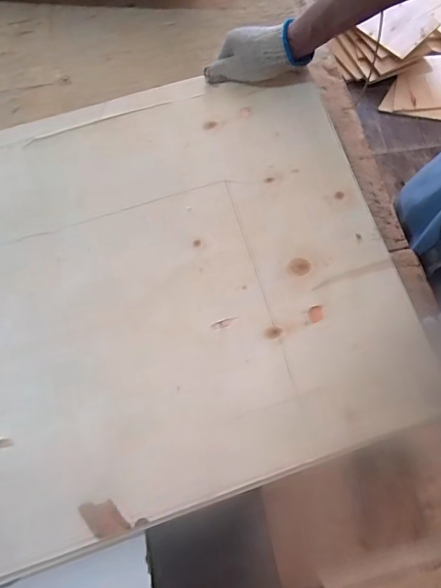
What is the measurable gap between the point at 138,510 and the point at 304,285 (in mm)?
275

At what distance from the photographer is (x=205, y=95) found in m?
0.551

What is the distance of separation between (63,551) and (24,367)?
0.179 m

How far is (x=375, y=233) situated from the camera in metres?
0.484

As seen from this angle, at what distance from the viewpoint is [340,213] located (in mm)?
496

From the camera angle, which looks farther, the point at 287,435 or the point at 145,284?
the point at 145,284

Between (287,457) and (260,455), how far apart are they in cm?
2.7

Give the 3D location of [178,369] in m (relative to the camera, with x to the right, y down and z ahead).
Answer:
(-0.040, 0.072, 0.479)

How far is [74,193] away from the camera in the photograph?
0.543m

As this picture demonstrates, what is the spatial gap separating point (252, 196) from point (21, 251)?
28.2cm

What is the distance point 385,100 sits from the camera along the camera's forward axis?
1.570m

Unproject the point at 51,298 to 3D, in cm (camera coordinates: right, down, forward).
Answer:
(-18.8, -0.4, 51.9)

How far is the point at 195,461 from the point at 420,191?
1.331ft

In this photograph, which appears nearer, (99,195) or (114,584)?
(114,584)

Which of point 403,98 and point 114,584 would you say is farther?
point 403,98

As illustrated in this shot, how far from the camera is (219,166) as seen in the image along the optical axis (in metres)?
0.527

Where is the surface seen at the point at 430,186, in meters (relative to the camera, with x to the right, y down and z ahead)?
(0.260, -0.137, 0.492)

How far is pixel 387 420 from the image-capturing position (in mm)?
445

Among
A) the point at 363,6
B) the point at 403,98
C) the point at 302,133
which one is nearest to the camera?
the point at 363,6

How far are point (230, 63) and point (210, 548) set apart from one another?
0.550 meters

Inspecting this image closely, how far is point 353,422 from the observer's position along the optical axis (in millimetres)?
448

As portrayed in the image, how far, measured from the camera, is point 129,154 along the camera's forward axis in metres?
0.542

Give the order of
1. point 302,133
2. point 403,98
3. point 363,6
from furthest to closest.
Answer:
point 403,98 > point 302,133 > point 363,6
